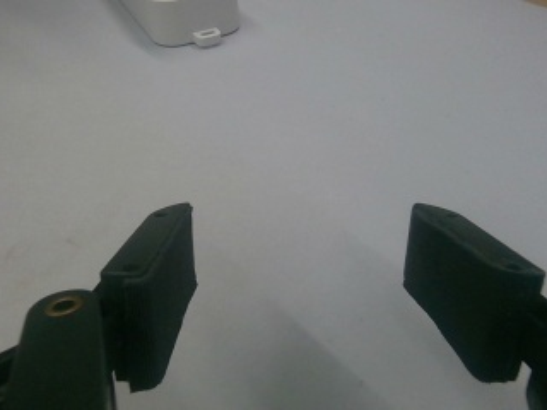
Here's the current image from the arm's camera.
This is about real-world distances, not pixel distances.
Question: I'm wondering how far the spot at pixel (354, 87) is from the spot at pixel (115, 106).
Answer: approximately 0.147 meters

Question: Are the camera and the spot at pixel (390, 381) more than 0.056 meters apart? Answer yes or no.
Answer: yes

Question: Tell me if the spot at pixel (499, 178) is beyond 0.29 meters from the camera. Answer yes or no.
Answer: no

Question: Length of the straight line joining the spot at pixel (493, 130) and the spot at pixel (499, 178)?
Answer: approximately 0.040 meters

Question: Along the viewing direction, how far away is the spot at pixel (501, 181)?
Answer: approximately 0.189 meters

